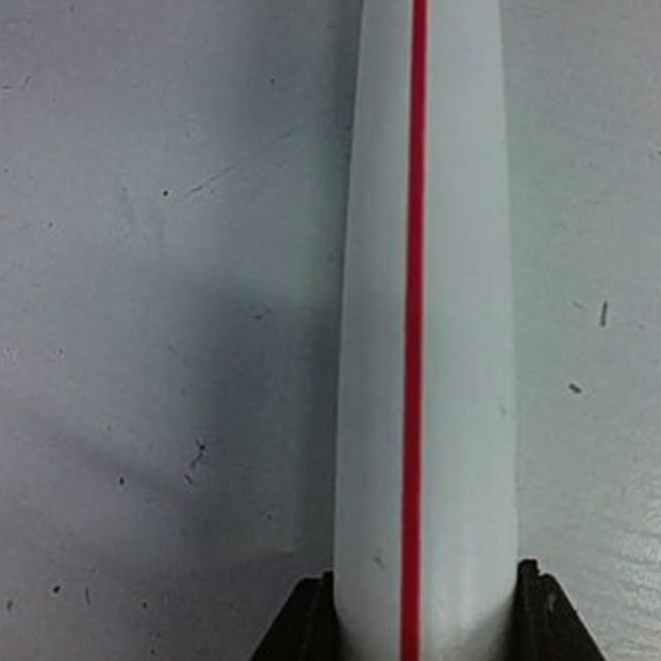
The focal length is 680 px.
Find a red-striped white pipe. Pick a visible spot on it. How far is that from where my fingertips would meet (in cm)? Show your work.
Where the fingertips would meet: at (435, 601), depth ~ 9.4 cm
Red-striped white pipe: at (425, 503), depth ~ 8.6 cm
Forward = object depth - fingertip depth = 8.6 - 9.4 = -0.8 cm
Right of the fingertips ~ -0.1 cm
Down from the fingertips ~ -1.9 cm
Straight-line distance = sqrt(forward**2 + right**2 + down**2) = sqrt((-0.8)**2 + (-0.1)**2 + (-1.9)**2) = 2.1 cm
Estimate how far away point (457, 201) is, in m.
0.11
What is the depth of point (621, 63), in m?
0.13
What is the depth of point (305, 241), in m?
0.12
